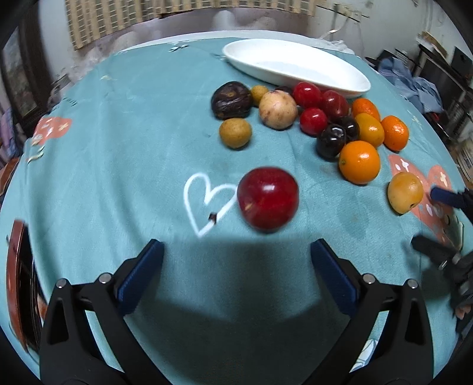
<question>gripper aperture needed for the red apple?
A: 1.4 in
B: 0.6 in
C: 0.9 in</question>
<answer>A: 1.4 in</answer>
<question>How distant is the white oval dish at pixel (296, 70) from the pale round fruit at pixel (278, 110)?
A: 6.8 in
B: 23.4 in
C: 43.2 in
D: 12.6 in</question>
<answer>A: 6.8 in</answer>
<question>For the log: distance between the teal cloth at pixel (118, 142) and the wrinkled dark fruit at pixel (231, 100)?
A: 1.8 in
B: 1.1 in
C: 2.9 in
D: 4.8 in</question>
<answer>D: 4.8 in</answer>
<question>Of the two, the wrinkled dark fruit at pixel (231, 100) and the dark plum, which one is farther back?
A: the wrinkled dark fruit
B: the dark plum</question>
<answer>A: the wrinkled dark fruit</answer>
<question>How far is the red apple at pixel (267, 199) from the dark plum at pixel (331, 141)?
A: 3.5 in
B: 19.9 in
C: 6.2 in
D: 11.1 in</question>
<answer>A: 3.5 in</answer>
